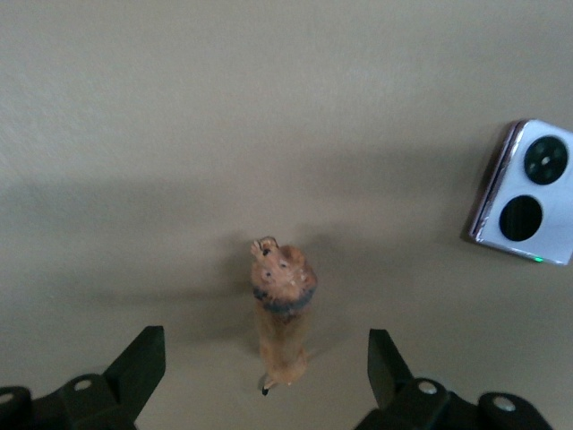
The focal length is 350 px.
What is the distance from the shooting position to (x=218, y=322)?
236mm

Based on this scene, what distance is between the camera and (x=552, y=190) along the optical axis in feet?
0.75

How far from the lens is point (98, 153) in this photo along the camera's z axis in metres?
0.20

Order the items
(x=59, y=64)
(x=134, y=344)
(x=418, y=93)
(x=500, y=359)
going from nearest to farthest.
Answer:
(x=134, y=344), (x=59, y=64), (x=418, y=93), (x=500, y=359)

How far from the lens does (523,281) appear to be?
10.18 inches

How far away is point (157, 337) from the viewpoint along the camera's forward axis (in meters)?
0.14

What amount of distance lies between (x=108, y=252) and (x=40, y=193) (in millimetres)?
52

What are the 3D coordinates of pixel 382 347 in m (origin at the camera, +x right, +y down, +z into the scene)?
(0.036, 0.049, 0.133)

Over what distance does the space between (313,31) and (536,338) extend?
0.921 feet

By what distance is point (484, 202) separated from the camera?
0.23 metres

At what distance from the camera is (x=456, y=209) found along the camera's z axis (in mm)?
240

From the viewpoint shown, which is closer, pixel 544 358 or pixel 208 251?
pixel 208 251

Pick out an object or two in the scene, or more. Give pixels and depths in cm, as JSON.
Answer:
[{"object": "lion statue", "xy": [282, 308], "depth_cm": 16.5}]

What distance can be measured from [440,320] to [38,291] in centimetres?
27.5

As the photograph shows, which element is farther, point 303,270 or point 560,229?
point 560,229

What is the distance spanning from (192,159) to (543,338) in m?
0.30

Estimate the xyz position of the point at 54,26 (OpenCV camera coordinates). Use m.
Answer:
(-0.129, -0.105, 0.189)

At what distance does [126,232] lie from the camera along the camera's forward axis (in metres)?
0.22
